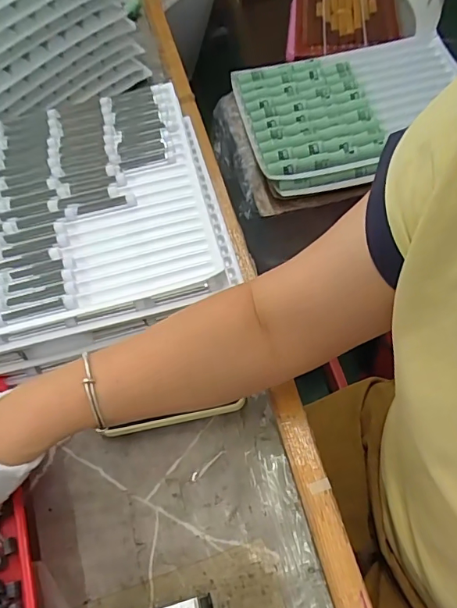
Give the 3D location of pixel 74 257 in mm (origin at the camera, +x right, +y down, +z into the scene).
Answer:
(-149, -40, 487)

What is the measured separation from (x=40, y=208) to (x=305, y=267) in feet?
1.089

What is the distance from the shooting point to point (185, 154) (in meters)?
0.559

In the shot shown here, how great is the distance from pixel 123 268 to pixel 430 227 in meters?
0.317

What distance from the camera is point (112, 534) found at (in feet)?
1.330

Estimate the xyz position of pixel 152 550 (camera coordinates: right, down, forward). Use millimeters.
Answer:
(-67, 224, 392)

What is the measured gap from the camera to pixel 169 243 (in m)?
0.486

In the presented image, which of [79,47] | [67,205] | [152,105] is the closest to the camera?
[67,205]

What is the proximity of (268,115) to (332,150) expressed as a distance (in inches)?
6.15

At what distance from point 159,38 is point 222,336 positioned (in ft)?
2.075

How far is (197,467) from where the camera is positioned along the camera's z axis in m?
0.429

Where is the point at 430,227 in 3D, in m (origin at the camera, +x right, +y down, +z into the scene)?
(0.103, -0.037, 0.229)

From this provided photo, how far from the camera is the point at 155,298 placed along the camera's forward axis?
44.5 cm

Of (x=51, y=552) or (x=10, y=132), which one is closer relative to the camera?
(x=51, y=552)

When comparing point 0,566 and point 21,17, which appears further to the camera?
point 21,17

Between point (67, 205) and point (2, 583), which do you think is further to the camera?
point (67, 205)

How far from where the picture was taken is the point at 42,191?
1.801ft

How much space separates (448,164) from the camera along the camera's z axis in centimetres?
21.7

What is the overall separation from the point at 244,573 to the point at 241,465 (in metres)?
0.096

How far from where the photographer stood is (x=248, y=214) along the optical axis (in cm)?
92.2

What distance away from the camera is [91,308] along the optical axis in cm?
44.1

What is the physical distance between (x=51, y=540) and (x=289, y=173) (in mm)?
694

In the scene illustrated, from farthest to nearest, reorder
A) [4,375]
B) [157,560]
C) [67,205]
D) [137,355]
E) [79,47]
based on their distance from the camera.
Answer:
[79,47] > [67,205] > [4,375] > [157,560] > [137,355]
